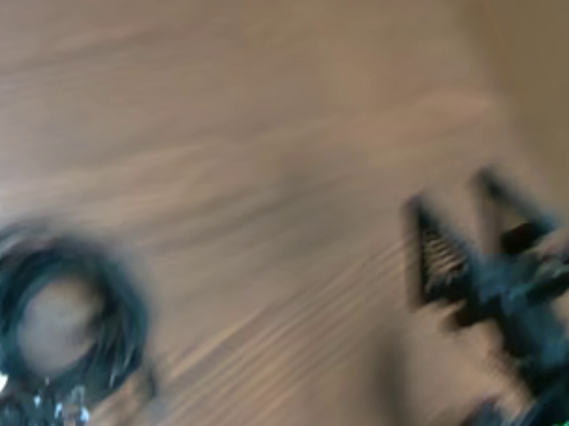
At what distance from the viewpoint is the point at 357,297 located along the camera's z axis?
24.56 inches

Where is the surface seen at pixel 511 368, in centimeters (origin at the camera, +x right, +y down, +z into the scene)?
(17.1, 11.8, 44.3)

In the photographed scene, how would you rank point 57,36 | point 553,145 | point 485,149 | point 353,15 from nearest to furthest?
point 57,36 < point 353,15 < point 485,149 < point 553,145

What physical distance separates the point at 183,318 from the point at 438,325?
313mm

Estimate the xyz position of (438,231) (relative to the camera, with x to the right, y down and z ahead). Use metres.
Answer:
(0.111, 0.013, 0.427)

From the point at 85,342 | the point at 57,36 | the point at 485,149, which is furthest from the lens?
the point at 485,149

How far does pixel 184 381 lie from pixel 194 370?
12 mm

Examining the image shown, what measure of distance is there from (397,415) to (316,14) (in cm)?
48.6

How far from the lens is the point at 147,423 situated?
1.500ft

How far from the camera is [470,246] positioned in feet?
1.344

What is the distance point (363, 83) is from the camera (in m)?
0.770

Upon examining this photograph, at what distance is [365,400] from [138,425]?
222mm

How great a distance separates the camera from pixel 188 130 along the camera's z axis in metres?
0.579

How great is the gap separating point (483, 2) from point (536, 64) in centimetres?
13.9

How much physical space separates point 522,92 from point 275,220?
0.585m

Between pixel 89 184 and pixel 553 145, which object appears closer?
pixel 89 184

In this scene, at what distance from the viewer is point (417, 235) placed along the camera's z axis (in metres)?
0.440

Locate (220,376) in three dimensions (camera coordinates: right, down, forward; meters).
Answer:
(-0.049, 0.131, 0.504)

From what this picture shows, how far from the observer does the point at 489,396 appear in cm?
68.6

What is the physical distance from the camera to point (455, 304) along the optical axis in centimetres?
44.4

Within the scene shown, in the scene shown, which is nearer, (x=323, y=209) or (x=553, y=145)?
(x=323, y=209)

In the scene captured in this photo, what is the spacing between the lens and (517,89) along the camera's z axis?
0.971 metres

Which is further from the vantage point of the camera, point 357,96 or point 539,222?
point 357,96
